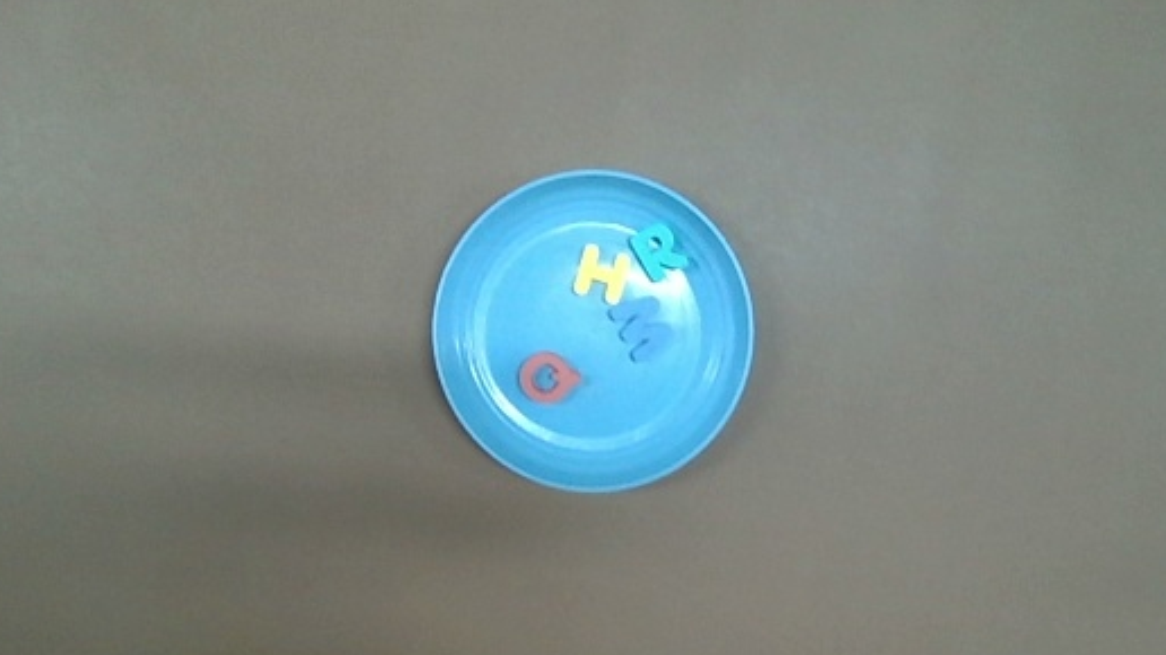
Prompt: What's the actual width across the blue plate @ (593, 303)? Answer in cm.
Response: Approx. 19.5 cm

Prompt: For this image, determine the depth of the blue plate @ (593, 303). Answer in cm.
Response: Approx. 55.5 cm

